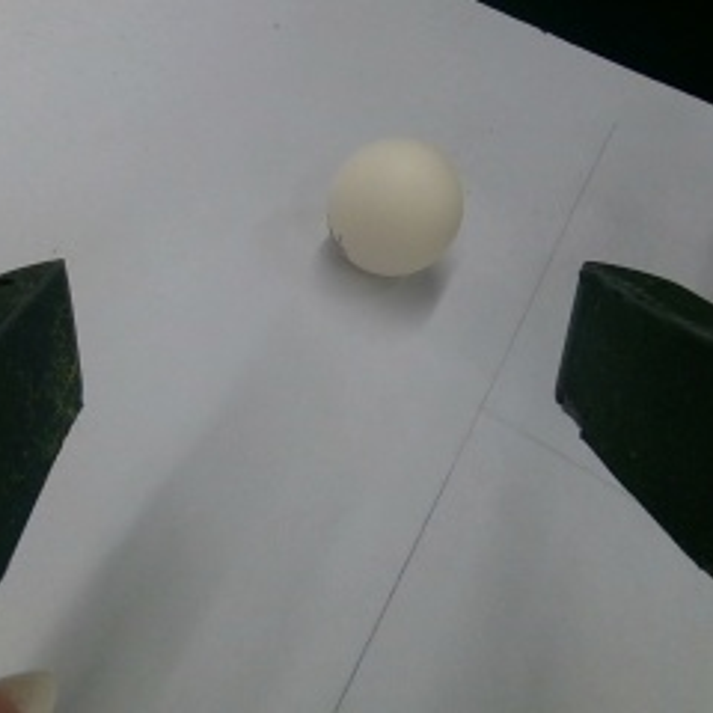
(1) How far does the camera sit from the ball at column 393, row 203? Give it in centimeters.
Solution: 17.4 centimeters
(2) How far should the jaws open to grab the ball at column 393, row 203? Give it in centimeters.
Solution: 3.8 centimeters
